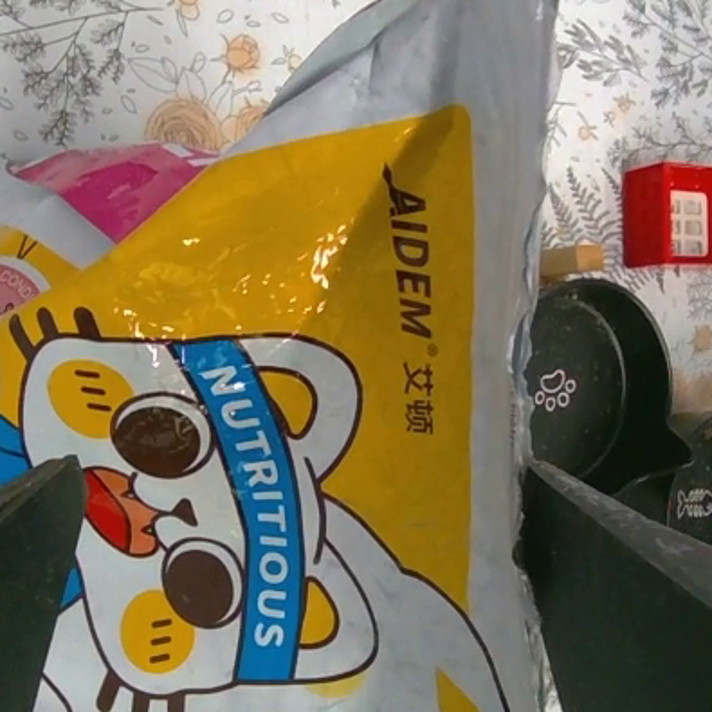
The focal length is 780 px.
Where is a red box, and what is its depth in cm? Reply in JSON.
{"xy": [693, 206], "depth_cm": 53.9}
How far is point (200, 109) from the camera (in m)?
0.390
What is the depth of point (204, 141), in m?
0.392
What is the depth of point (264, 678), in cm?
20.9
